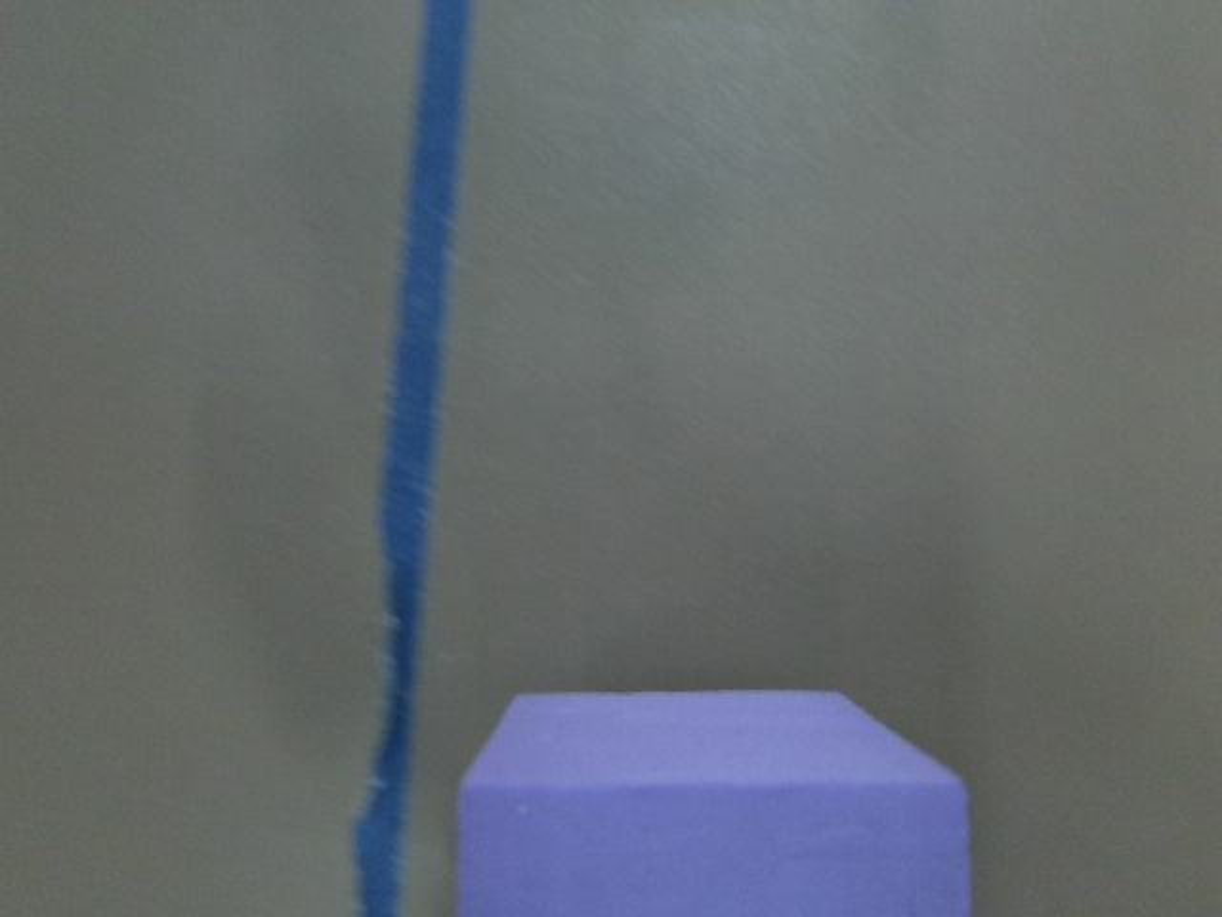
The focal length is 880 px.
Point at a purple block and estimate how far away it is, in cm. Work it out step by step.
Location: (736, 803)
Edge pixels: (461, 804), (965, 804)
Span in pixels = 965 - 461 = 504 px
Real span: about 5.7 cm
Depth = focal length * real span / span in pixels = 880 * 5.7 / 504 = 10.0 cm
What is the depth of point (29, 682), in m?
0.171
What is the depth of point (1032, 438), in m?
0.184
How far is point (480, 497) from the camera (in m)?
0.178
